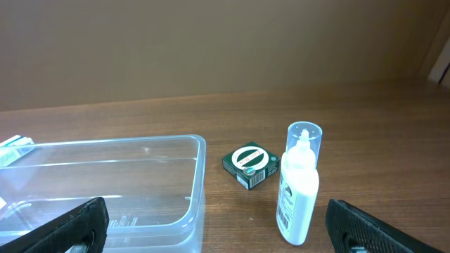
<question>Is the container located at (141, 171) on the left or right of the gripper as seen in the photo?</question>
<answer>left</answer>
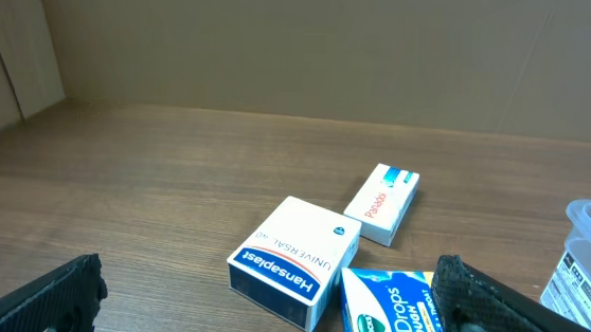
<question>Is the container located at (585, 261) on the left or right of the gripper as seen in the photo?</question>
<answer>right</answer>
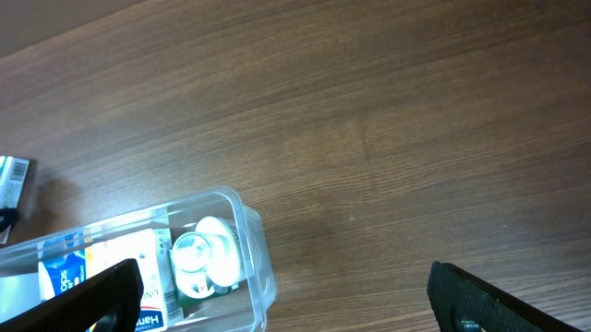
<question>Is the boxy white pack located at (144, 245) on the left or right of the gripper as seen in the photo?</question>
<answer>left</answer>
